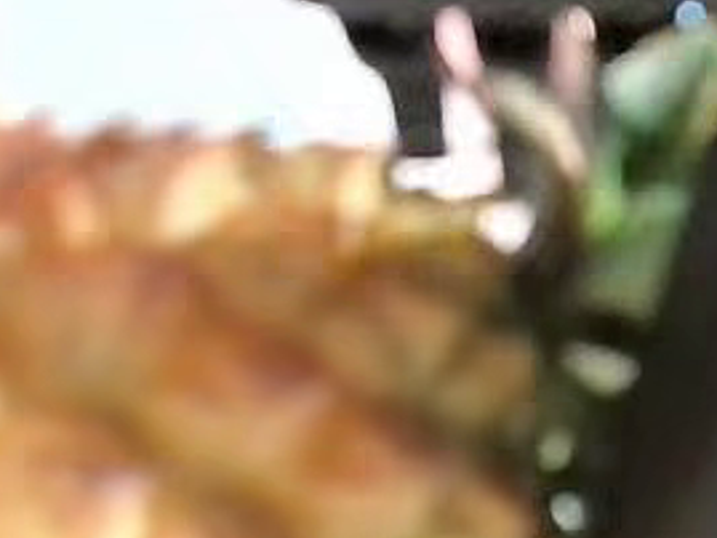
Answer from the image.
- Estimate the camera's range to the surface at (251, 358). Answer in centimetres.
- 10.3cm
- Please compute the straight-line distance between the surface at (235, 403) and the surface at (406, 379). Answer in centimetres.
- 1.9cm
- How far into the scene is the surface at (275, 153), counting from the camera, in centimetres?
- 13.1cm
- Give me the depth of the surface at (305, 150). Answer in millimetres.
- 131mm
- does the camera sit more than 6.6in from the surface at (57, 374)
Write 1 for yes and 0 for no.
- 0
